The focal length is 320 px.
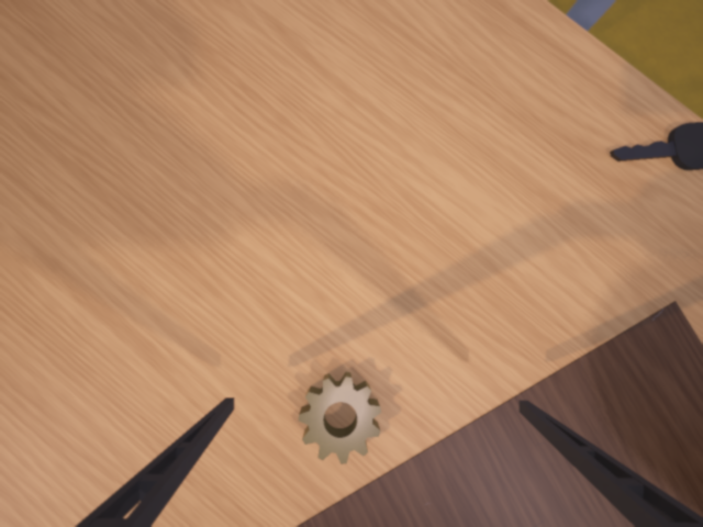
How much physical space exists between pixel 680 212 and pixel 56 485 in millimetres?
290

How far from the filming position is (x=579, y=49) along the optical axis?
0.154 meters

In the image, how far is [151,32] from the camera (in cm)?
14.7

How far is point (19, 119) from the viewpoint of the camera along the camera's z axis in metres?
0.140

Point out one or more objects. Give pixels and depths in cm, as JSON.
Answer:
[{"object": "key", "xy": [677, 148], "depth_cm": 14.7}, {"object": "gear", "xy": [347, 434], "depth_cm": 12.4}]

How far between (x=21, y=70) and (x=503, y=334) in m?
0.243

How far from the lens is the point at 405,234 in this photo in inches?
5.55

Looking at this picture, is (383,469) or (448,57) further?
(448,57)

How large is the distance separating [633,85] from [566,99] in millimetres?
35

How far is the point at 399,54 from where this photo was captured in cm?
15.0

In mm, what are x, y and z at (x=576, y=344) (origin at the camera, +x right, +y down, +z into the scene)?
(98, 35, 139)

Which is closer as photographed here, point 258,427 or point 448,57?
point 258,427

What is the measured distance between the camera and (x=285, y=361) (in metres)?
0.133

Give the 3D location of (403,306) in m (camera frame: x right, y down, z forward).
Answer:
(0.022, 0.019, 0.137)

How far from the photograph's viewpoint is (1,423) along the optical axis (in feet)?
0.415

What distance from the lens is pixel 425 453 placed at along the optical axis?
131 millimetres

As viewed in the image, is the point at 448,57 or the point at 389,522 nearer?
the point at 389,522

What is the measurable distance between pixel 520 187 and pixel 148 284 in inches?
6.63
